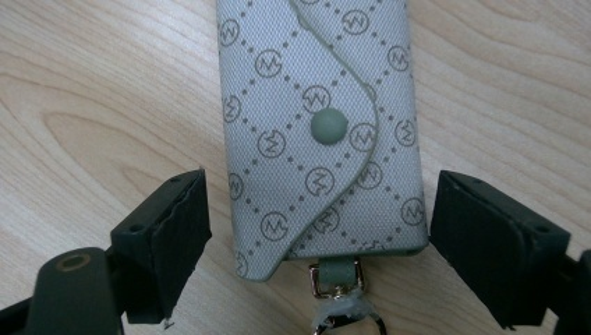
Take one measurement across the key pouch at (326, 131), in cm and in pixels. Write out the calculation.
Actual size ≈ 5.9 cm
Edge pixels: (226, 141), (415, 124)
Apparent size = √((415 - 226)² + (141 - 124)²) = 190 px
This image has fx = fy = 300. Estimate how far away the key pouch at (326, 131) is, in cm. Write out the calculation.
Depth = focal length × actual size / apparent size = 300 × 5.9 / 190 = 9.3 cm
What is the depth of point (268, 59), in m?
0.091
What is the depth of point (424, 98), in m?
0.113
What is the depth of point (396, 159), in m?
0.093
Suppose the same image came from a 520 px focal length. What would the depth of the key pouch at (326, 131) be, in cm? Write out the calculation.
Depth = focal length × actual size / apparent size = 520 × 5.9 / 190 = 16.1 cm
